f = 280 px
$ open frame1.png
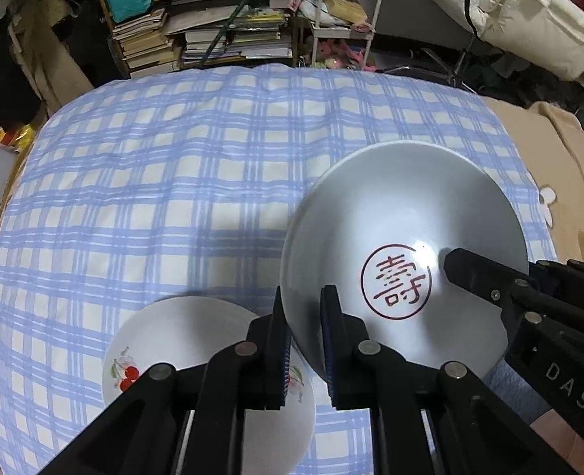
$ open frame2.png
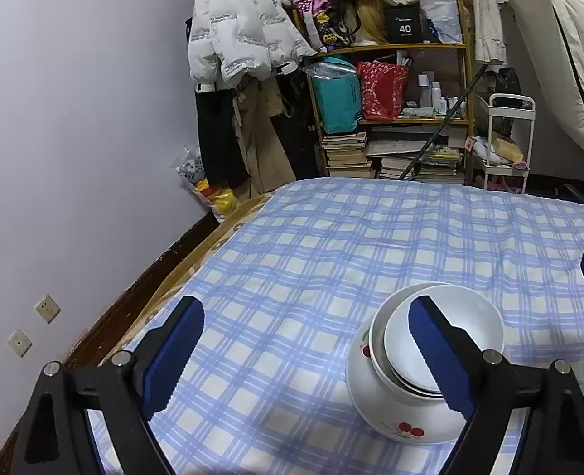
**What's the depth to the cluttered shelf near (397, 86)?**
Roughly 36.9 inches.

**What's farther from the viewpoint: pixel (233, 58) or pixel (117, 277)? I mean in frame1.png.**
Pixel (233, 58).

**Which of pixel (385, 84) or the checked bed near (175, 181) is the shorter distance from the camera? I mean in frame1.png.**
The checked bed near (175, 181).

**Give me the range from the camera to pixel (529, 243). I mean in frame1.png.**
Roughly 10.6 inches.

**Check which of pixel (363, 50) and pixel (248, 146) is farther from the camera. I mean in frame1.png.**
Pixel (363, 50).

